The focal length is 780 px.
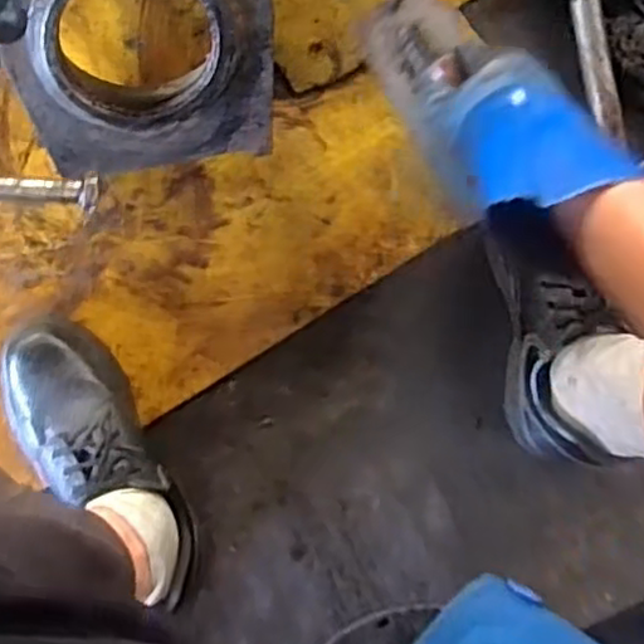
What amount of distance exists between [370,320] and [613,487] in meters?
0.261

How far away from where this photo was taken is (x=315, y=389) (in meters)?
0.769

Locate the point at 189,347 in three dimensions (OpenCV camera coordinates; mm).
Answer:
(-128, 22, 756)

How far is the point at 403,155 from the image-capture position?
2.509 feet

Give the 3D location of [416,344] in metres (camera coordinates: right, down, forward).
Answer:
(0.082, 0.013, 0.769)

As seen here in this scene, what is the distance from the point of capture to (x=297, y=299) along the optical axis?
0.754 m

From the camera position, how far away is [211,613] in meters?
0.754

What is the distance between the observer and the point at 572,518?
80.2 centimetres

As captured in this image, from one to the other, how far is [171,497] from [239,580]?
0.129 metres

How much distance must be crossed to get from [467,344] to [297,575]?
256mm

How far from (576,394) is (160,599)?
1.183 ft

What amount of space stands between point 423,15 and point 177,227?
0.300 m

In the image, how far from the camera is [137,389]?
75.0 centimetres

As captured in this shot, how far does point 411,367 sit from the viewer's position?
77.4 cm

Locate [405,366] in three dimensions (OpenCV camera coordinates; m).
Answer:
(0.071, 0.033, 0.774)

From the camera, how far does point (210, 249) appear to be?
75.3 centimetres

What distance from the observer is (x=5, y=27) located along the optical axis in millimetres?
286

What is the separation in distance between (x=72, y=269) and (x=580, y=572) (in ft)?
1.730
